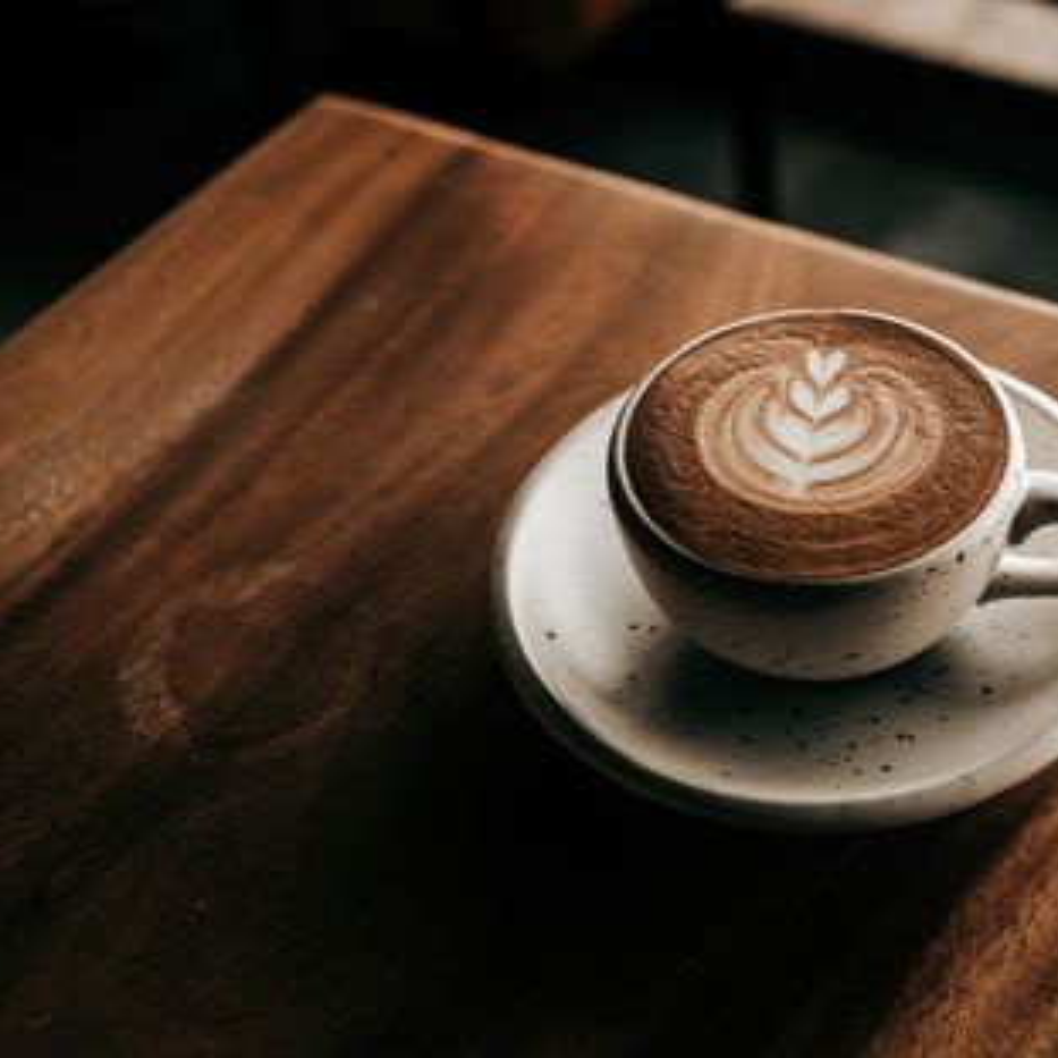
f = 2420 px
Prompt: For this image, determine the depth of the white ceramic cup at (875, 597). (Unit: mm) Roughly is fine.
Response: about 529 mm

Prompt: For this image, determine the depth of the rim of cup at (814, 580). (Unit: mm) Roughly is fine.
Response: about 526 mm

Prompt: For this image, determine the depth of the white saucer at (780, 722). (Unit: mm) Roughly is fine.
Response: about 556 mm

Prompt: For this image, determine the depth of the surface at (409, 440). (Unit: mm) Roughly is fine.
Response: about 657 mm

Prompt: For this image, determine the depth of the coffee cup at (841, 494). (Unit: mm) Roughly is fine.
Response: about 546 mm

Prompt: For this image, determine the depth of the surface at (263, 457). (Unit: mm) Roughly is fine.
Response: about 656 mm

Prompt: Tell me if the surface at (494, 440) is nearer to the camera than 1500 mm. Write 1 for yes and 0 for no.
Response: 1

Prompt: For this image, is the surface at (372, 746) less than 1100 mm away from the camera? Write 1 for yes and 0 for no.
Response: 1

